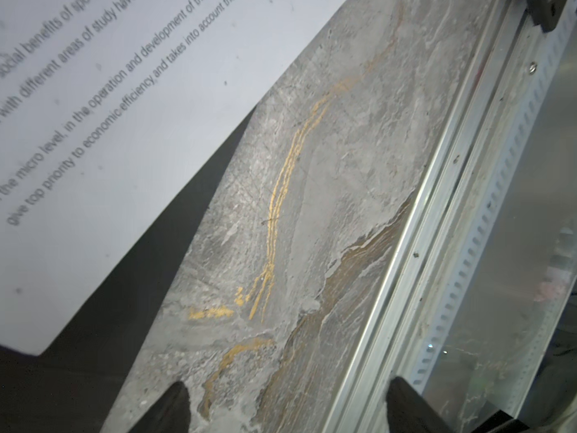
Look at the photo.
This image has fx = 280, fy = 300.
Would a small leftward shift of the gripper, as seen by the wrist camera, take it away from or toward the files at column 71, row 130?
Toward.
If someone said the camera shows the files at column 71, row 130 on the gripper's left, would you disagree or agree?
Agree.
